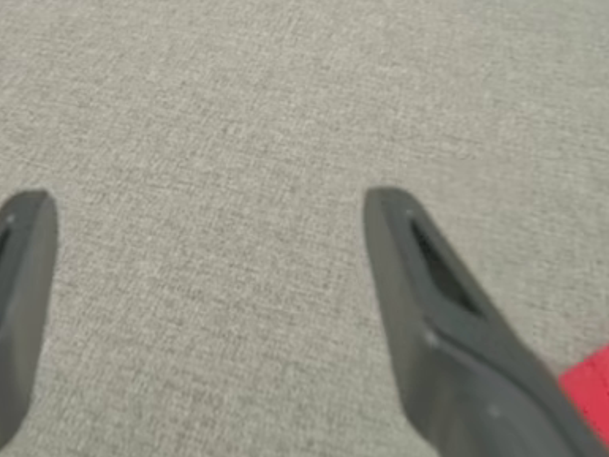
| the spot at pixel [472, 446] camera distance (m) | 0.08 |
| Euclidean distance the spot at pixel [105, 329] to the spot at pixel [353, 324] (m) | 0.06 |
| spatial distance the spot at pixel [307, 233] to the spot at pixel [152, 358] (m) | 0.06 |
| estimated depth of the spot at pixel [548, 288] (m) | 0.21 |
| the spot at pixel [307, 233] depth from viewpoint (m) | 0.21 |
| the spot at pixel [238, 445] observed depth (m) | 0.17 |
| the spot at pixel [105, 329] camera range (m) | 0.19 |
